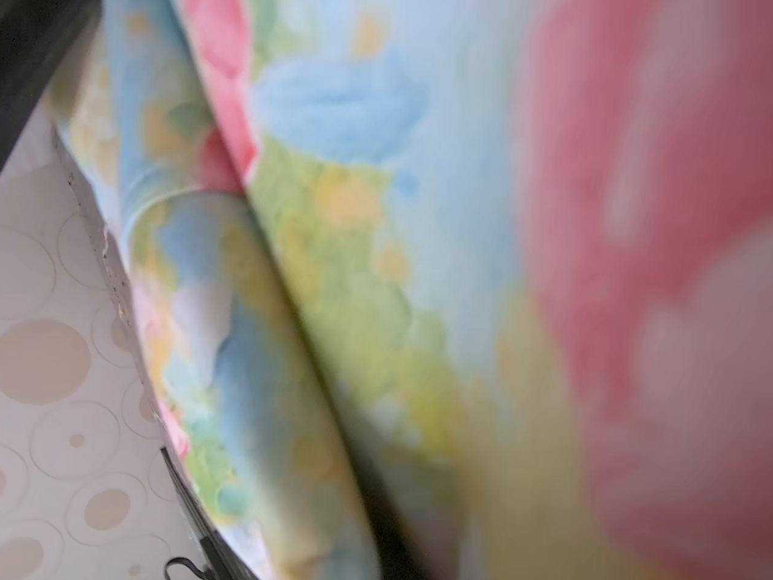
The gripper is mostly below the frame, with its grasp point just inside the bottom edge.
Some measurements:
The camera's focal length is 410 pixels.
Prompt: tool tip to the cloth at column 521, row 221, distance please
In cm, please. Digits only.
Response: 8.2

